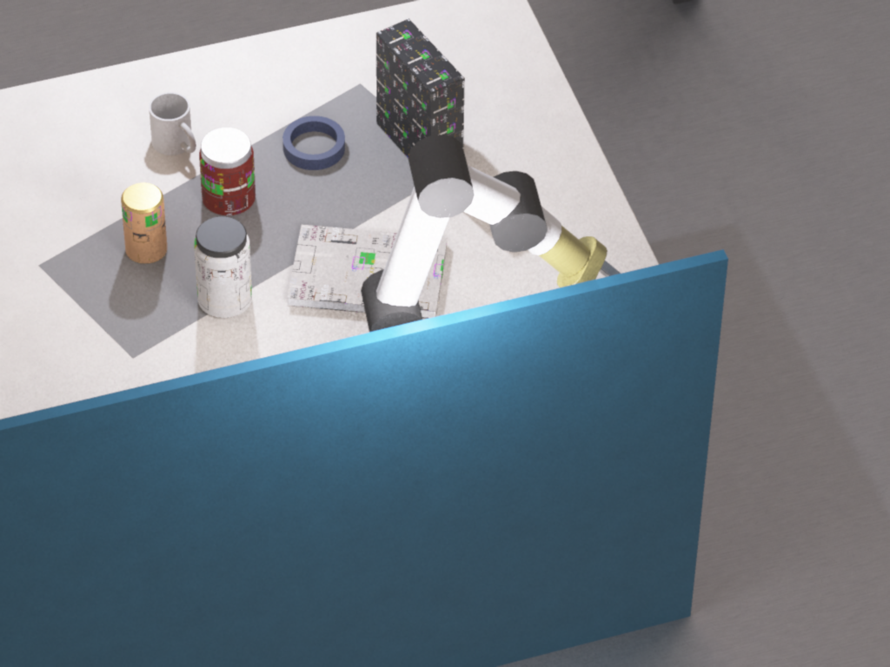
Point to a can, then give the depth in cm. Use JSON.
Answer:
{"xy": [143, 222], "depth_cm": 515.6}

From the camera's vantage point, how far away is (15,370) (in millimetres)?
5082

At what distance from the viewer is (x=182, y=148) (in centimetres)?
537.8

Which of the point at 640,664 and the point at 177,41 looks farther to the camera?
the point at 177,41

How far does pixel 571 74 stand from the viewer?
21.140 ft

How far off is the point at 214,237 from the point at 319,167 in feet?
1.176

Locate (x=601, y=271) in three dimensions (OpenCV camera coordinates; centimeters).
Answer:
(23.3, -9.3, 497.6)

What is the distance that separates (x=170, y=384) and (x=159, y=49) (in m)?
1.848

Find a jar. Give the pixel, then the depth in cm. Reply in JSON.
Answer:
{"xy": [227, 172], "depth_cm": 522.2}

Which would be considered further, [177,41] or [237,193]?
[177,41]

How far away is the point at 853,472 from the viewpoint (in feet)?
18.990

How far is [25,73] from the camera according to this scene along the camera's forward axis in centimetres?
643.2

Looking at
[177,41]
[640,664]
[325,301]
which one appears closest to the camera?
[325,301]

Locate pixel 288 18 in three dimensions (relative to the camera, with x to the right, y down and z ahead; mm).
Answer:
(-306, -618, 6541)

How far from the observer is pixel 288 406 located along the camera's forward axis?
190.93 inches

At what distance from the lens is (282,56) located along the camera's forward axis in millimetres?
5546

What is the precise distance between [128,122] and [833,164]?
1508mm

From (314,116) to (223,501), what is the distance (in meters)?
0.764

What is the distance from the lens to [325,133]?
5.426 meters
